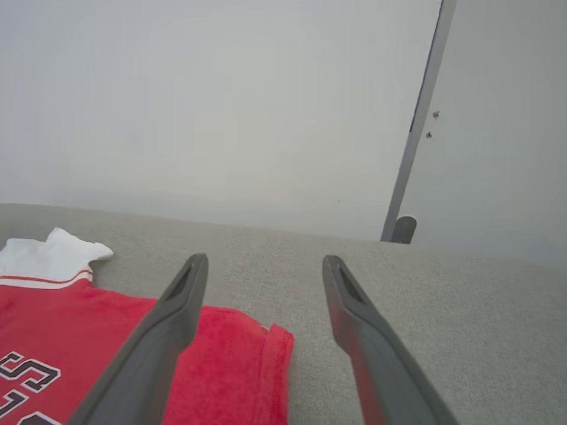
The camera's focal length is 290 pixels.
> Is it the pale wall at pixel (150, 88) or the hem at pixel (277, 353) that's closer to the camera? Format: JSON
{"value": "hem"}
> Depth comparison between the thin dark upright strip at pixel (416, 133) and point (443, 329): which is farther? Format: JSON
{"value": "thin dark upright strip at pixel (416, 133)"}
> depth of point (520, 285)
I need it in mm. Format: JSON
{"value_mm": 350}
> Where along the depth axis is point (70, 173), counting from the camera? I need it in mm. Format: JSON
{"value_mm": 688}
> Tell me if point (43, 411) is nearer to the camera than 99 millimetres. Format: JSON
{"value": false}
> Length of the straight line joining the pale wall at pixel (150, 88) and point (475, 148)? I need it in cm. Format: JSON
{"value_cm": 62.9}
